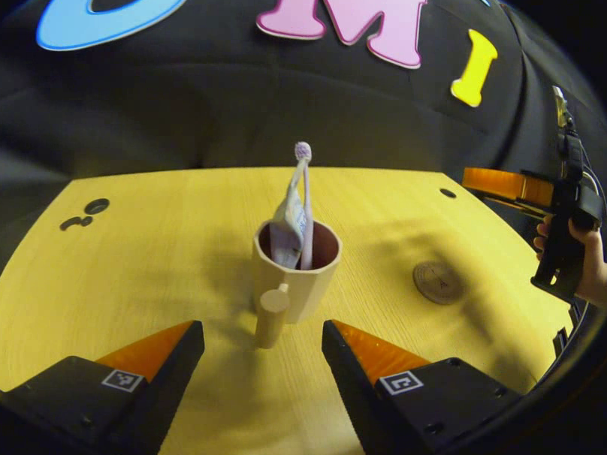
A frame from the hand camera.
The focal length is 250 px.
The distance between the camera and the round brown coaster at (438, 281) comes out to 12 inches.
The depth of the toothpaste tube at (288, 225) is 7 inches.
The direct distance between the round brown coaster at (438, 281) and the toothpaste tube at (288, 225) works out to 11 inches.
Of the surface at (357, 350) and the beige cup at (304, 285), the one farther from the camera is the beige cup at (304, 285).
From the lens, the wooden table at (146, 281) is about 9 inches away.
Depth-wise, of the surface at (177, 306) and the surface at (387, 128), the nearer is the surface at (177, 306).
